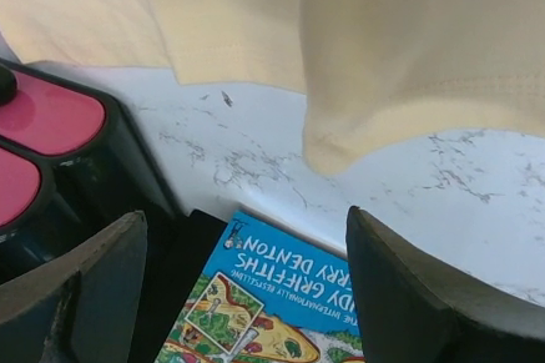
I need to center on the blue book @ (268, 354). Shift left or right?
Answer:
Right.
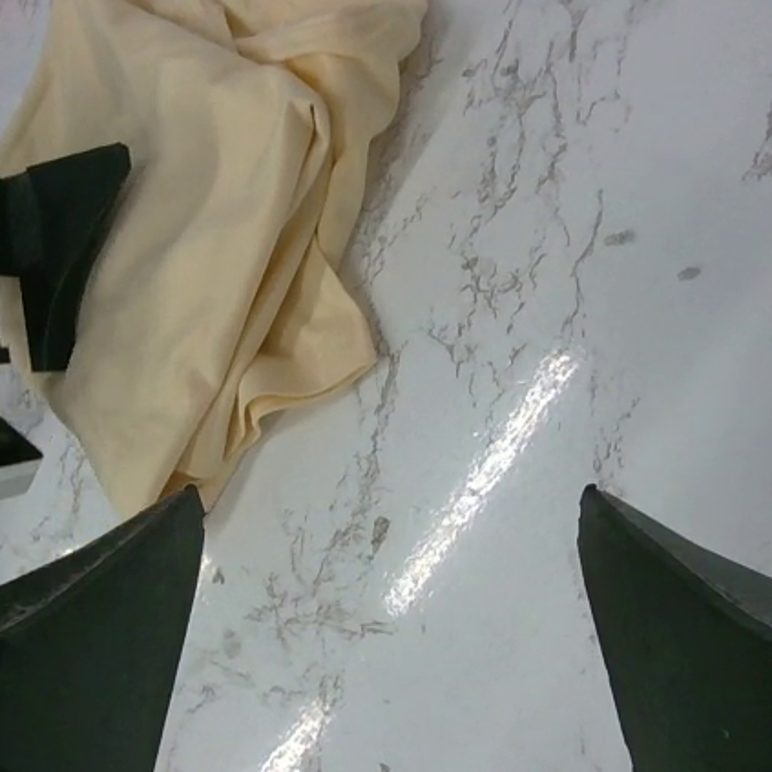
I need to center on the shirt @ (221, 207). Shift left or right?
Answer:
Left.
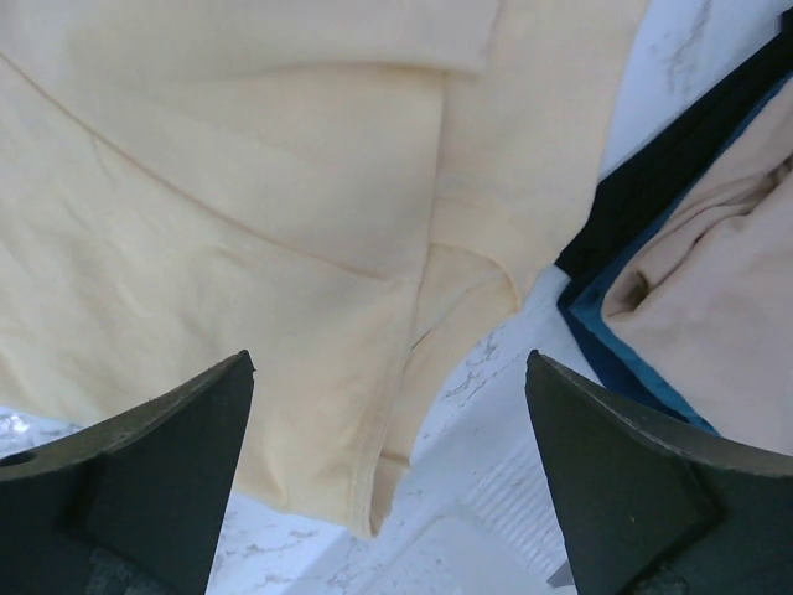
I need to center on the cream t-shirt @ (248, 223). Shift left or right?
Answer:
Left.
